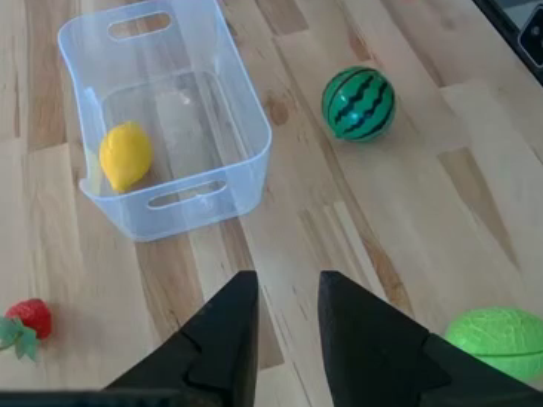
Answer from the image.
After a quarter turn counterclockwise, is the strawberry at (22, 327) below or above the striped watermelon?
below

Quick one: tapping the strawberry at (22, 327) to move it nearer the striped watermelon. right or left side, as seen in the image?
left

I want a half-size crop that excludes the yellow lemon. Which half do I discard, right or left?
left

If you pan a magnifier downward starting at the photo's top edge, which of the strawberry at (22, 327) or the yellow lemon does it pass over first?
the yellow lemon

